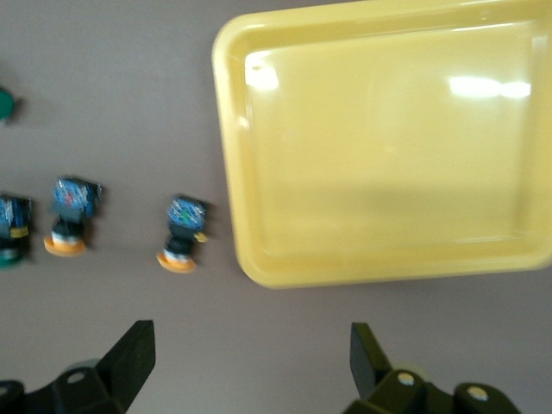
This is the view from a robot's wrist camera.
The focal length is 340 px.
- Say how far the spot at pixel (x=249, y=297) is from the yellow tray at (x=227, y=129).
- About 7.7 in, straight-line.
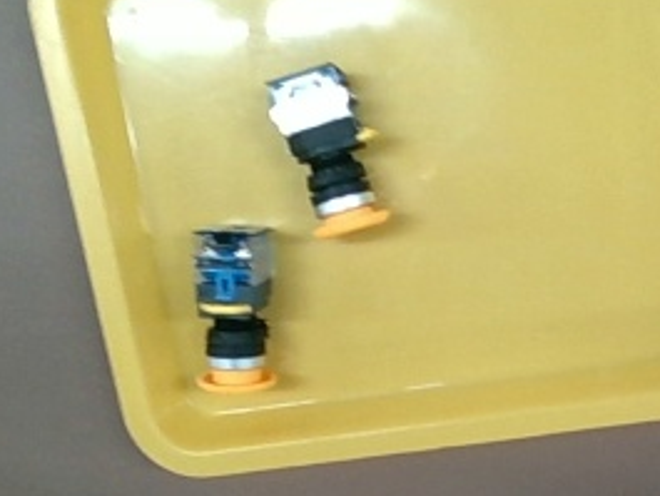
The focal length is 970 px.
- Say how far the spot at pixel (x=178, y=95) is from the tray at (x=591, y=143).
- About 8.0 in, straight-line.
